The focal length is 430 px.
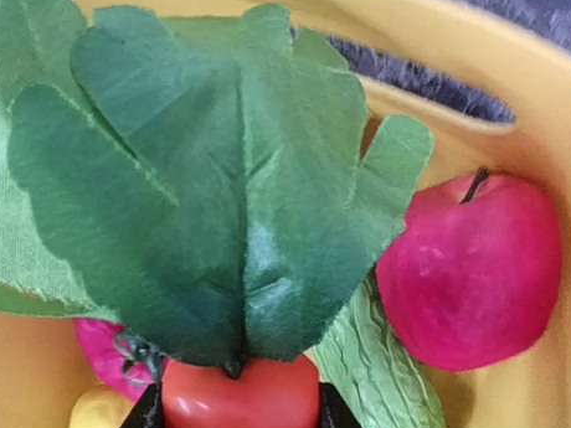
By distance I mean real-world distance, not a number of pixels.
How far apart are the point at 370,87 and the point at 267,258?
0.095 m

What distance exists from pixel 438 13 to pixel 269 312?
71 millimetres

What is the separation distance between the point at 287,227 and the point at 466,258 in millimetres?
86

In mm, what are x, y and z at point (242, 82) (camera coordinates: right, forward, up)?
(-6, 64, 20)

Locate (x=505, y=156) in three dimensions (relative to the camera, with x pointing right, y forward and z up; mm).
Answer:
(80, 139, 19)

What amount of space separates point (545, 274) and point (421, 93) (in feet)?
0.348

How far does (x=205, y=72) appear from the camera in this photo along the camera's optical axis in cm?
6.2

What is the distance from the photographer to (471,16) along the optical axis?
7.8 centimetres

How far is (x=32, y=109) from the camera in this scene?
1.96 inches

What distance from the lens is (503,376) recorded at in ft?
0.529

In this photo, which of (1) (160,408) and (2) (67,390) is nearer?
(1) (160,408)

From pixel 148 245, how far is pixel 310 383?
44 mm

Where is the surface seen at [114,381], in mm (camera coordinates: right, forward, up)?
(-71, 162, -73)

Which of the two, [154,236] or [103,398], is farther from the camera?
[103,398]

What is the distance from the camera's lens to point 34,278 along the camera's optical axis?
57mm

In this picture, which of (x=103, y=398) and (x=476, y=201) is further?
(x=103, y=398)

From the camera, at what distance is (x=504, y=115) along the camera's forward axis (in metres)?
0.184

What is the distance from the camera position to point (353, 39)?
111 millimetres

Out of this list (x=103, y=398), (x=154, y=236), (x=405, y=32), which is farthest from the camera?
(x=103, y=398)

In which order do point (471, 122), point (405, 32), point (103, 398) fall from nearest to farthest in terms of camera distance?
point (405, 32) < point (471, 122) < point (103, 398)

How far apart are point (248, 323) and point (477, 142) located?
11.1 cm

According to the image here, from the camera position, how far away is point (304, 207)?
6.8 centimetres

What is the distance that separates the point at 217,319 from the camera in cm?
7.0
